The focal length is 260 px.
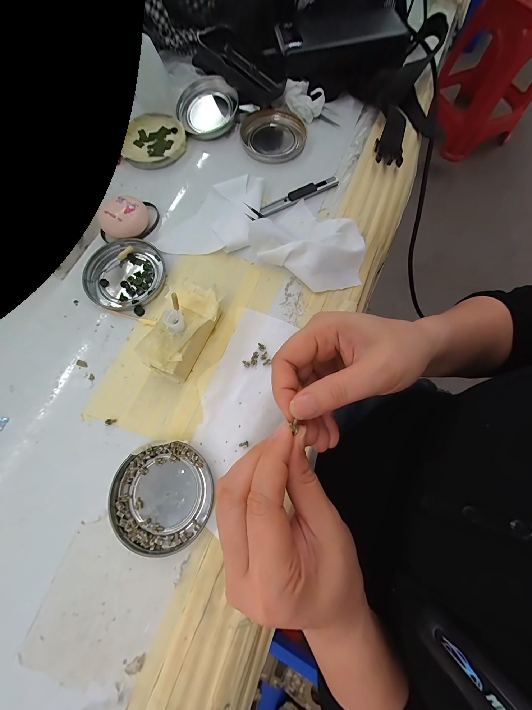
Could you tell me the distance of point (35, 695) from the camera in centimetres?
17.7

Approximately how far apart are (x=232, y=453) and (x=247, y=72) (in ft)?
1.47

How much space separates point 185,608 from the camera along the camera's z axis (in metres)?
0.18

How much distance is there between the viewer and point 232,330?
0.25 m

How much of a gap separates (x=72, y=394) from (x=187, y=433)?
0.11m

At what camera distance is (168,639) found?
181 mm

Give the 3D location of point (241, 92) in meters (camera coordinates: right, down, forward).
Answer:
(-0.030, -0.313, 0.308)

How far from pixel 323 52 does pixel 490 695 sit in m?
0.54

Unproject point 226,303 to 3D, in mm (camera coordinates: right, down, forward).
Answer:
(-39, -52, 257)

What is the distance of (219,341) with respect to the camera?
24.5 centimetres

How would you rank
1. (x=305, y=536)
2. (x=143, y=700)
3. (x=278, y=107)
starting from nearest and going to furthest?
(x=305, y=536) → (x=143, y=700) → (x=278, y=107)

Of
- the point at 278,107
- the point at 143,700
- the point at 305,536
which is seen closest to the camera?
the point at 305,536

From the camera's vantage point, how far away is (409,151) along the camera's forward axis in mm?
299

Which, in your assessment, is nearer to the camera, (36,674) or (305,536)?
(305,536)

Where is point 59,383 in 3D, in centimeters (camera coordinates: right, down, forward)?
(-18.9, 2.6, 23.6)

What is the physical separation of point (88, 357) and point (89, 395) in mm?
37

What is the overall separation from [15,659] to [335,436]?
275 millimetres

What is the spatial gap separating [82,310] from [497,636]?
1.215ft

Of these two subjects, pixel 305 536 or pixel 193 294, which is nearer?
pixel 305 536

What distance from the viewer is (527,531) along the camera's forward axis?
0.457ft

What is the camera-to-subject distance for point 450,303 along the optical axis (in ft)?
4.25

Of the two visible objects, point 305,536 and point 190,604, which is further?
point 190,604

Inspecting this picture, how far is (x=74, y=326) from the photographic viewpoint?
253mm
